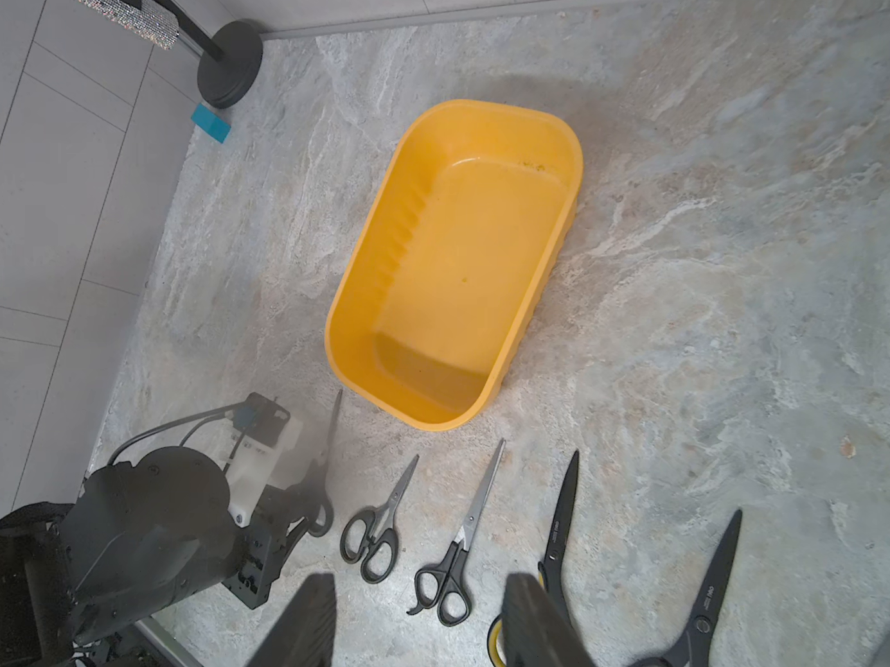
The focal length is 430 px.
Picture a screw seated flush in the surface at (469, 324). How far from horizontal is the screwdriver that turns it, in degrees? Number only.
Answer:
90
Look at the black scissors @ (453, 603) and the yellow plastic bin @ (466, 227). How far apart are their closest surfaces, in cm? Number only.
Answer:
3.1
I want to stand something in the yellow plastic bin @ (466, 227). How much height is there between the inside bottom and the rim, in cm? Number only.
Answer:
6.3
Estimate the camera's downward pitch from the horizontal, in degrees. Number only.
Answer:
64
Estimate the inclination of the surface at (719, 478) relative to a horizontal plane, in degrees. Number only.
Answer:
0
